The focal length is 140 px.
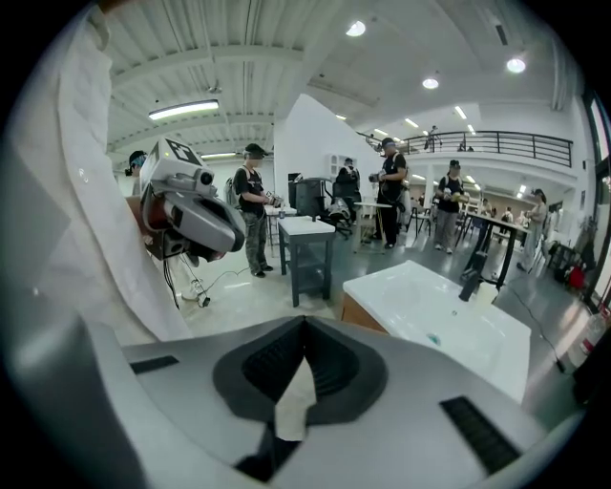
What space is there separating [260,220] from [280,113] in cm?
243.1

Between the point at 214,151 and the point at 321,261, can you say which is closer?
the point at 321,261

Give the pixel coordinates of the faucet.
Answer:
(469, 283)

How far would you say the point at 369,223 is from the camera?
2.46m

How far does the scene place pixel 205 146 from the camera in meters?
3.55

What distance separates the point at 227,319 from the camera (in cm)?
117.7

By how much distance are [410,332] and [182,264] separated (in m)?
2.96

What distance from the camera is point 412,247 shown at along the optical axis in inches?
87.17

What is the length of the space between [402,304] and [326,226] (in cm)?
98.9

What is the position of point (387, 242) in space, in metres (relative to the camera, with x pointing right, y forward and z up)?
(1.294, 2.133, 0.031)

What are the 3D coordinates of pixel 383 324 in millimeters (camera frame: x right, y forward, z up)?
(210, 336, -219)

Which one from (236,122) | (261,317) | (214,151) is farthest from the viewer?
(214,151)

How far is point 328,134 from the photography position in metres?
3.46

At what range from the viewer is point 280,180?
114.92 inches

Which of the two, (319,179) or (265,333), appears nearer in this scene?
(265,333)

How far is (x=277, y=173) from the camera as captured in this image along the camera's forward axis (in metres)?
2.87

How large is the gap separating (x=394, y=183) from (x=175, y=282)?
3438 mm

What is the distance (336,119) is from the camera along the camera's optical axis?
3.47 m
